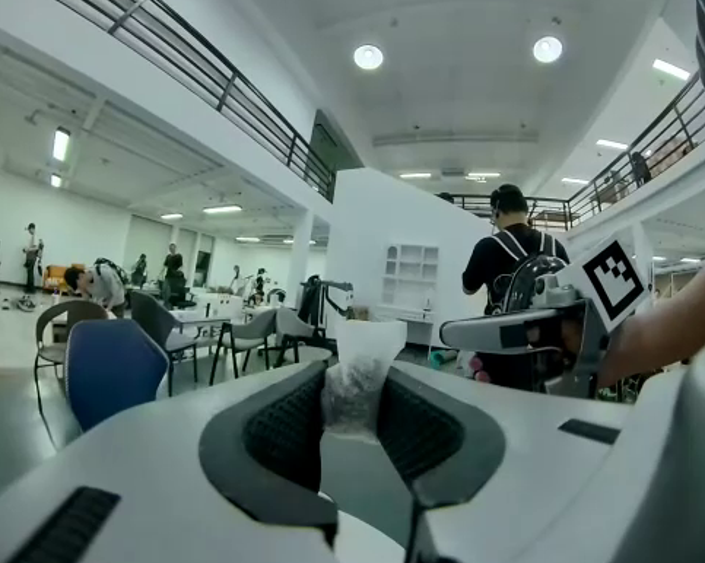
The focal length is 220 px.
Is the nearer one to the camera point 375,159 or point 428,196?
point 428,196

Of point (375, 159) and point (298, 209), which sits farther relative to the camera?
point (375, 159)

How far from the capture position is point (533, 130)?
593.7cm

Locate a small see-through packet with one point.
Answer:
(355, 377)

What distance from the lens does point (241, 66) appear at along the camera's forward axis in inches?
101.19

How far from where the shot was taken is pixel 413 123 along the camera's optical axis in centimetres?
701.9

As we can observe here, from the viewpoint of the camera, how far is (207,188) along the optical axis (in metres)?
4.365

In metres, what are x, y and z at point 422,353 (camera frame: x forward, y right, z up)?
(4.589, 1.493, -1.569)

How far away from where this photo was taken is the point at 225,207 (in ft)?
16.132

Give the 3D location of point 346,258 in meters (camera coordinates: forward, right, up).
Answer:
(5.559, -0.148, 0.574)

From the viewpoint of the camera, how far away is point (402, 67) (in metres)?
4.586

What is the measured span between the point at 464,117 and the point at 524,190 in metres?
5.598

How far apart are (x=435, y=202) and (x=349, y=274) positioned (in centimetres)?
279.3

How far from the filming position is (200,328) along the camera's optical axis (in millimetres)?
2980

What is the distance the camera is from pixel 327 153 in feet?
26.901

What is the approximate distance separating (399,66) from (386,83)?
2.628 feet

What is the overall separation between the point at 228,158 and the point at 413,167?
959.0cm

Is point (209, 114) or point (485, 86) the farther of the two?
point (485, 86)
